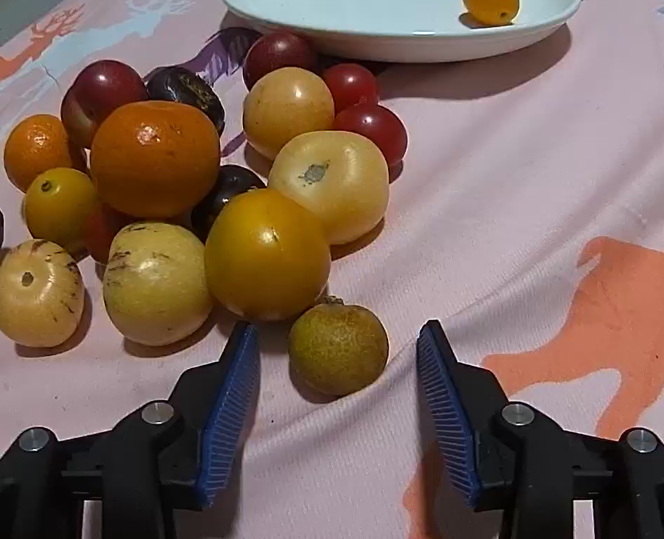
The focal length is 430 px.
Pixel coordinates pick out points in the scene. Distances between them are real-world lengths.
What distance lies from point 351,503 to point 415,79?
20.1 cm

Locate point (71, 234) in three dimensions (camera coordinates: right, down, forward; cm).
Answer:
(-10.6, -1.2, 15.3)

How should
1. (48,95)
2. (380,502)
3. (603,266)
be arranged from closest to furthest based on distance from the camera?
(380,502) → (603,266) → (48,95)

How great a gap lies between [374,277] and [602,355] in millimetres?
84

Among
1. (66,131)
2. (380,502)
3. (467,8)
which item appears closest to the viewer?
(380,502)

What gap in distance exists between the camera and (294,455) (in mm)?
116

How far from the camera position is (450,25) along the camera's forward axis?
23.6cm

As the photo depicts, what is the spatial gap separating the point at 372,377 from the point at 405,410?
1.4cm

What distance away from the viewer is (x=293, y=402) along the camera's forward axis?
0.126 metres

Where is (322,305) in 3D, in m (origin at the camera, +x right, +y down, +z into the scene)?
(-0.003, 0.011, 0.126)

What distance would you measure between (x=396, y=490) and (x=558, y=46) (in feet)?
0.882

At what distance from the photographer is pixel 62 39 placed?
0.312 metres

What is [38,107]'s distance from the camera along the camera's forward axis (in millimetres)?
249

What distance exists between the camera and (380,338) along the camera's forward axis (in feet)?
0.396

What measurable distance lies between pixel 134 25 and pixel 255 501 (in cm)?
37.1

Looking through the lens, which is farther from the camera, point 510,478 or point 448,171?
point 448,171

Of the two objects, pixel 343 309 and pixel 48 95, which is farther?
pixel 48 95

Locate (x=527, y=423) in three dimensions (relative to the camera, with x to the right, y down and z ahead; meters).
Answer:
(0.038, 0.031, 0.075)

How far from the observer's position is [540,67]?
212 millimetres

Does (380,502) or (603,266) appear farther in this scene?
(603,266)

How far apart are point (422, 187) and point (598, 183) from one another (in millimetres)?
78

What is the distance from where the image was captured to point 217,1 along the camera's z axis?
1.026 feet

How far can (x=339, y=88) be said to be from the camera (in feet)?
0.600
